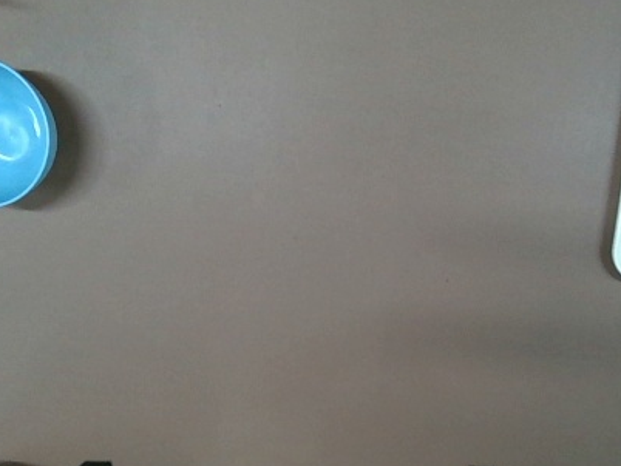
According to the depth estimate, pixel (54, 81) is 0.597 metres from the camera.
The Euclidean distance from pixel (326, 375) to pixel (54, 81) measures 0.397 metres.
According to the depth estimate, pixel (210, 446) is 0.632 metres from the camera.
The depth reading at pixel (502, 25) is 0.564 metres.
